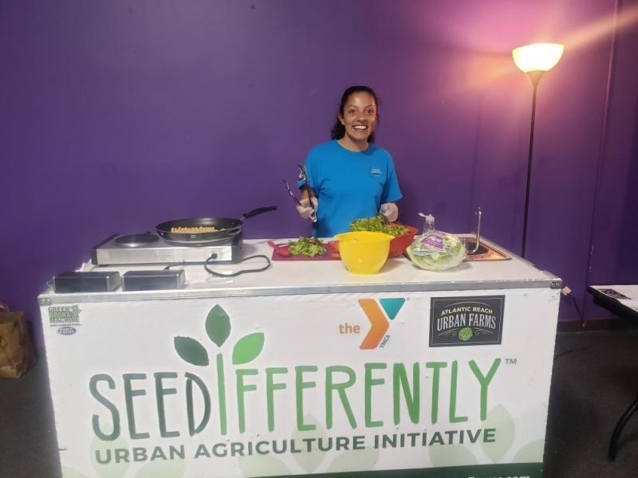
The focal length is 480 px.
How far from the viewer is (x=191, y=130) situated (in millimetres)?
2887

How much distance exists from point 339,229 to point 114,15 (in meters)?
1.78

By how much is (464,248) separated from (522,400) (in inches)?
20.3

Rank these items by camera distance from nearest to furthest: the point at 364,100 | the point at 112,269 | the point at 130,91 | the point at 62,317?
1. the point at 62,317
2. the point at 112,269
3. the point at 364,100
4. the point at 130,91

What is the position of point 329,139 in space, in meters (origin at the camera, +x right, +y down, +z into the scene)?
(0.07, -0.62, 2.96)

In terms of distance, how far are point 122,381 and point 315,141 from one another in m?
1.96

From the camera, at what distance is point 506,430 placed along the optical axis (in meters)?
1.53

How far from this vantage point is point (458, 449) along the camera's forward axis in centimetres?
153

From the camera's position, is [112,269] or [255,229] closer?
[112,269]

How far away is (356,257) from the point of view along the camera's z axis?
1.47 m

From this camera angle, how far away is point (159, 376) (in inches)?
55.3

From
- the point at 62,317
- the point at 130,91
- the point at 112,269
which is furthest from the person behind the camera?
the point at 130,91

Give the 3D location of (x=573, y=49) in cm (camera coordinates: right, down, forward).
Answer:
(160, -120, 302)

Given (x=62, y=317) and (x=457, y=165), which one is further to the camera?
(x=457, y=165)

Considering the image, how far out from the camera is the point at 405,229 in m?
1.70

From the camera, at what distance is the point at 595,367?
9.20 feet

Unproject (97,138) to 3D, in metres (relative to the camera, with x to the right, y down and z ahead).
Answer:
(-1.31, -0.60, 2.83)

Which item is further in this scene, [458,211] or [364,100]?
[458,211]

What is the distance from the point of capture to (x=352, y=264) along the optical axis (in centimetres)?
149

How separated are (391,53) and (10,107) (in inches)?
88.7

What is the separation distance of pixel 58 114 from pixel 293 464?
7.86 ft

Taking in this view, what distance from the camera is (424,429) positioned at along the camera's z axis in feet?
4.94

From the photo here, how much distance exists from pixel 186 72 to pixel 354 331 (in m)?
2.08
